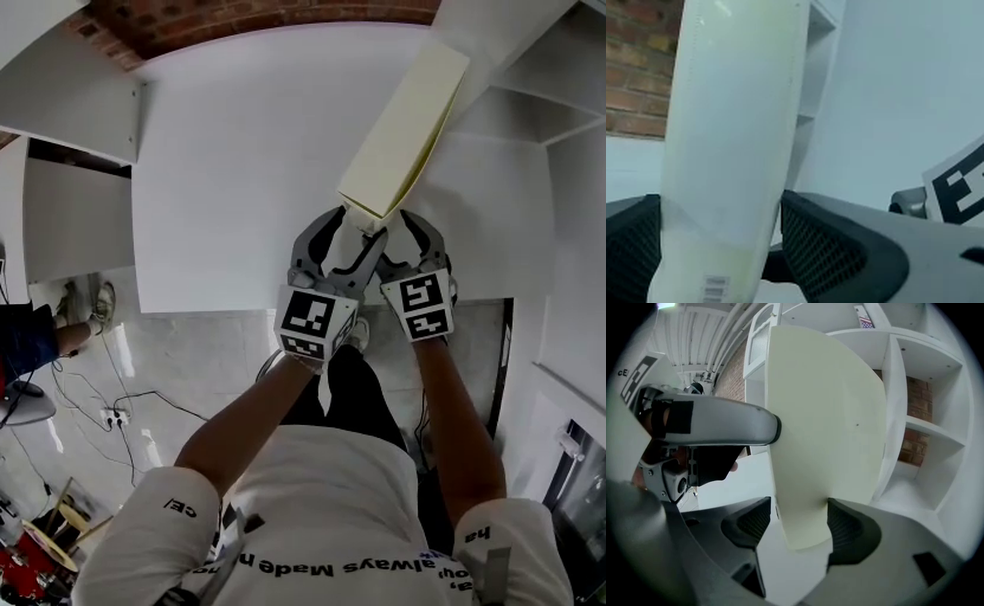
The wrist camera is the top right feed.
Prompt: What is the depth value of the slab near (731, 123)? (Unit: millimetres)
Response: 85 millimetres

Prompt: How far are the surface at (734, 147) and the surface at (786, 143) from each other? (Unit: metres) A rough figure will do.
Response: 0.02 metres

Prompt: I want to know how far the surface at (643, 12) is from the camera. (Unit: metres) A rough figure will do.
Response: 0.36 metres

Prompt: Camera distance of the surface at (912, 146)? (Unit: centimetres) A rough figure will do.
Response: 73 centimetres

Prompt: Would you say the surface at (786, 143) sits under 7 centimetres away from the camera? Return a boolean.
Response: false

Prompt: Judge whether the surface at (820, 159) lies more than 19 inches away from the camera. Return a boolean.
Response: true

